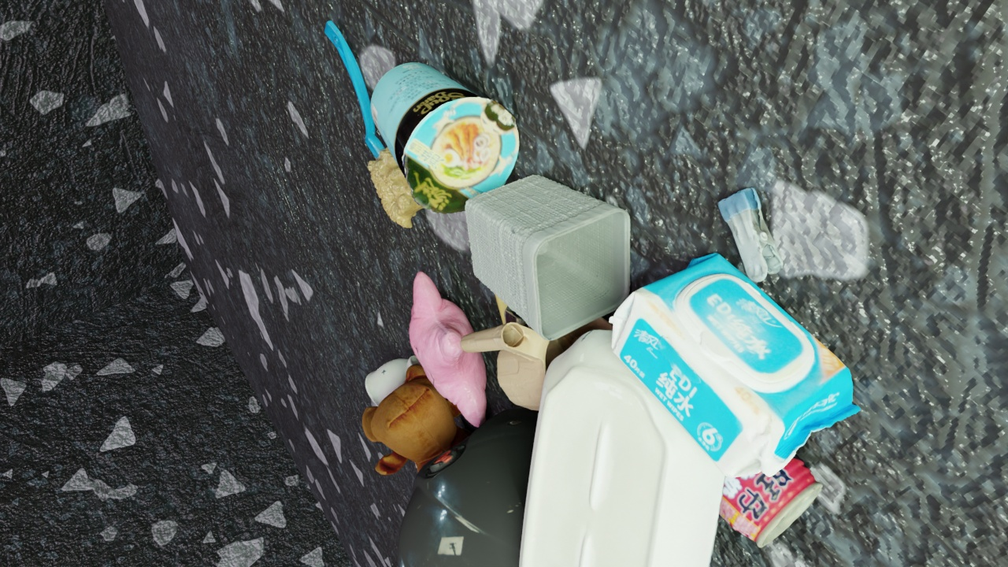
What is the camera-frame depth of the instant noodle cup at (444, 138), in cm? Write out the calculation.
Opposite edges: (389, 70), (464, 209)
Real span parallel to the image plane ≈ 14.2 cm
Span in the image = √((464 − 389)² + (209 − 70)²) = 158 px
Focal length ≈ 720 px
Distance from the camera = focal length × real span ÷ span in the image = 720 × 14.2 ÷ 158 = 64.7 cm
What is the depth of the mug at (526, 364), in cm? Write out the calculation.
Opposite edges: (461, 343), (610, 324)
Real span parallel to the image plane ≈ 13.3 cm
Span in the image = √((610 − 461)² + (343 − 324)²) = 150 px
Distance from the camera = focal length × real span ÷ span in the image = 720 × 13.3 ÷ 150 = 63.8 cm
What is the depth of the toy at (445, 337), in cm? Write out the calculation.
Opposite edges: (413, 286), (485, 416)
Real span parallel to the image plane ≈ 17.9 cm
Span in the image = √((485 − 413)² + (416 − 286)²) = 149 px
Distance from the camera = focal length × real span ÷ span in the image = 720 × 17.9 ÷ 149 = 86.5 cm
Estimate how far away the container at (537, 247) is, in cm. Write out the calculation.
Opposite edges: (470, 254), (630, 254)
Real span parallel to the image plane ≈ 13.0 cm
Span in the image = 630 − 470 = 160 px
Distance from the camera = focal length × real span ÷ span in the image = 720 × 13.0 ÷ 160 = 58.5 cm
